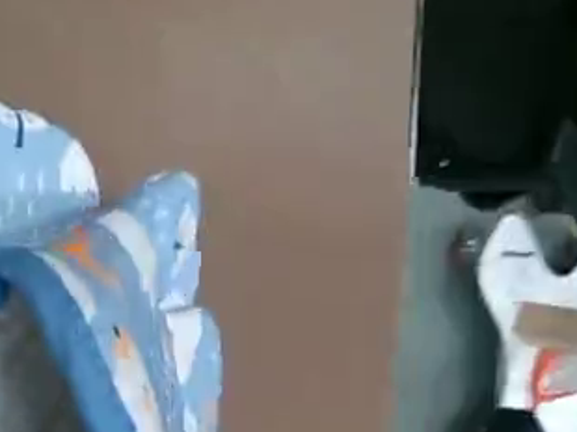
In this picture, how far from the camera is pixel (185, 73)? 0.393 m
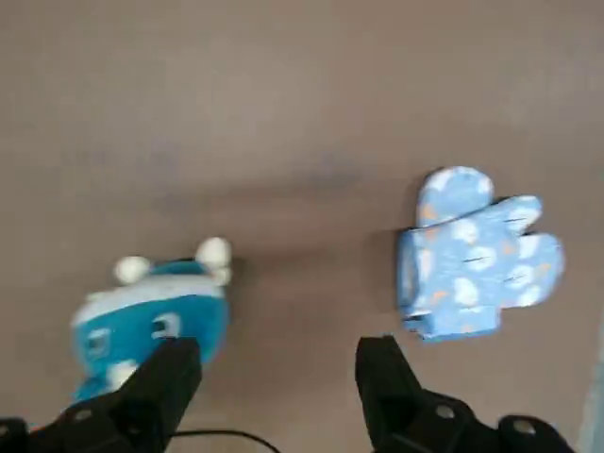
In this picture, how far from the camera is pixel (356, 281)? 0.528 m
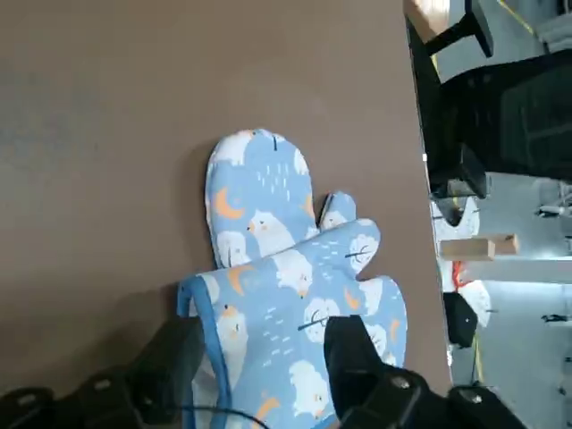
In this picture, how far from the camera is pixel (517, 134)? 1.150 m
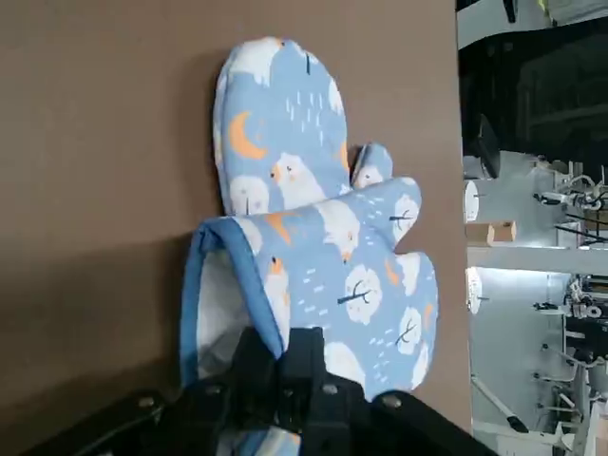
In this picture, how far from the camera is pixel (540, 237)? 4.150 m
